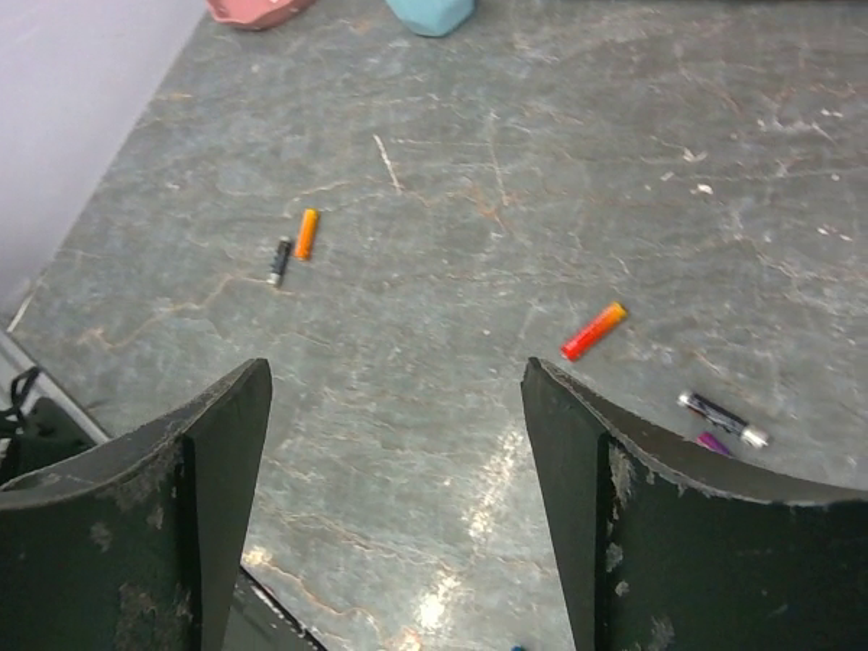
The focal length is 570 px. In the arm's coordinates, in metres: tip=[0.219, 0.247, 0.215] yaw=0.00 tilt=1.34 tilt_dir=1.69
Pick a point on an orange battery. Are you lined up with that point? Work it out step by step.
Orange battery: pixel (599, 326)
Spot straight below the gripper: (560, 471)
Offset right in the image: about 0.035 m
Offset up in the image: about 0.077 m
Image right, in the arm's axes = (cos(yaw), sin(yaw)) = (cos(0.00), sin(0.00)) = (1.000, 0.000)
Image up, in the arm's axes = (-sin(yaw), cos(yaw)) = (0.000, 1.000)
Move = offset right * image right + offset up * image up = 0.035 * (1.000, 0.000) + 0.077 * (0.000, 1.000) = (0.035, 0.077) m
New position = tip + move = (0.219, 0.247) + (0.035, 0.077) = (0.254, 0.324) m
Length of the move = sqrt(0.035^2 + 0.077^2) = 0.085 m
Lined up (within 0.02 m)? 0.085 >= 0.02, so no
